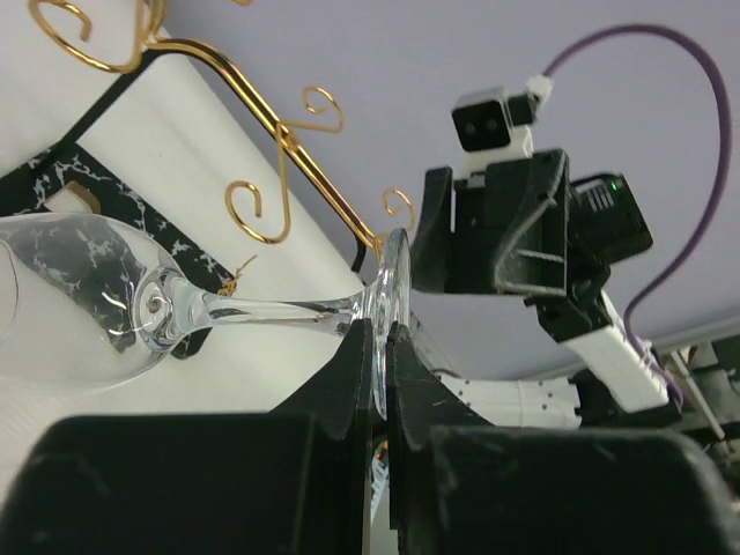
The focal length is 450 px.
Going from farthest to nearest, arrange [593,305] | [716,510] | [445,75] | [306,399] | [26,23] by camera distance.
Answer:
[445,75] > [26,23] > [593,305] > [306,399] > [716,510]

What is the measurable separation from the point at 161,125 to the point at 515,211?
0.559m

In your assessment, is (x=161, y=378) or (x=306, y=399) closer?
(x=306, y=399)

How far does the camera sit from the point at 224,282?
60.7cm

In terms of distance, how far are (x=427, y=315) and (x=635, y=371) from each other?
512mm

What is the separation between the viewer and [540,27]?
0.622 m

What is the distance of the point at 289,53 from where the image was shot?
760 millimetres

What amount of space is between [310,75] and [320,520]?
818 mm

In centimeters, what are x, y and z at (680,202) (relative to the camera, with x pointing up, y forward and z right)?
(11.6, 68.7, 46.8)

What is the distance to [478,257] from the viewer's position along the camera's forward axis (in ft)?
1.112

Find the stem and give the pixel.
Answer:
(278, 309)

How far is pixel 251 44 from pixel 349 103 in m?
0.198

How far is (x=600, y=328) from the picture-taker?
44.5cm

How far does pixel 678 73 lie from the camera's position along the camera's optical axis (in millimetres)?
601

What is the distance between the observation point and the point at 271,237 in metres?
0.735

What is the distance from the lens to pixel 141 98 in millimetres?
646

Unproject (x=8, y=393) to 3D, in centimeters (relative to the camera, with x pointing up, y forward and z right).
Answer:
(-10.3, 39.8, -32.7)

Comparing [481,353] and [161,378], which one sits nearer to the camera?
[161,378]
